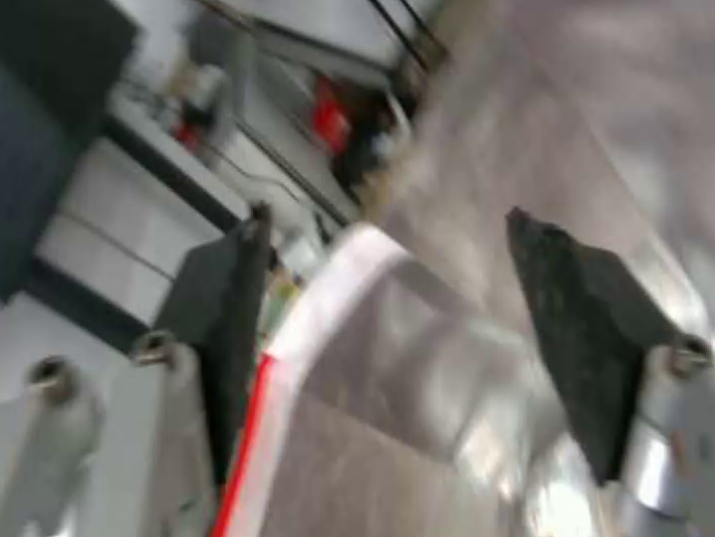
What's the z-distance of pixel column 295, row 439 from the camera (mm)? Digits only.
298
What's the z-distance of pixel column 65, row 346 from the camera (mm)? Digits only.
898
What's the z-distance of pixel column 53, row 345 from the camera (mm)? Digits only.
880
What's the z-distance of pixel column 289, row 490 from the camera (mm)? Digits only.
295
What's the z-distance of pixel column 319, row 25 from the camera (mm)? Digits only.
2674
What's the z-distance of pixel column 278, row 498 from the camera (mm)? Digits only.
290
